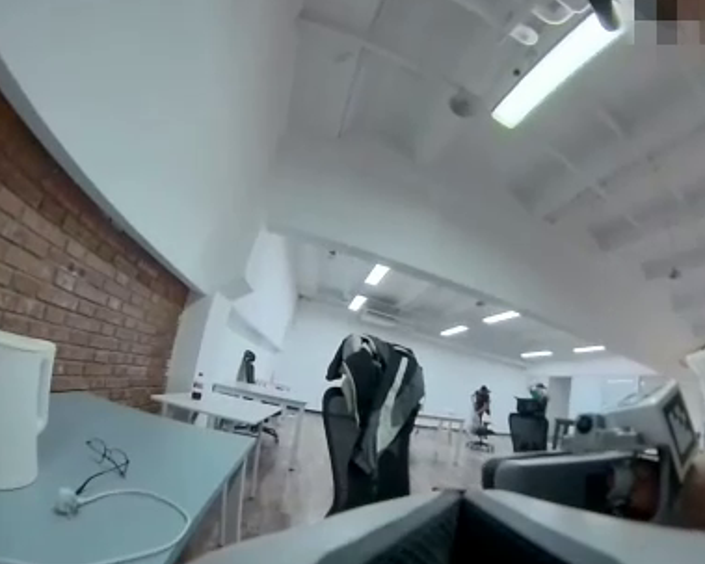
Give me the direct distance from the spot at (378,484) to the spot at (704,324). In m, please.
6.66 m.
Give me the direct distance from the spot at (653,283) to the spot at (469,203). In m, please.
3.89 m.
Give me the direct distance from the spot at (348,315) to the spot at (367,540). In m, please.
5.50 m.
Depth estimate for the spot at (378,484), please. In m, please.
0.92 m.
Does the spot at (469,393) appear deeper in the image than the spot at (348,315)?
No.
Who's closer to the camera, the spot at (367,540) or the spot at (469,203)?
The spot at (367,540).
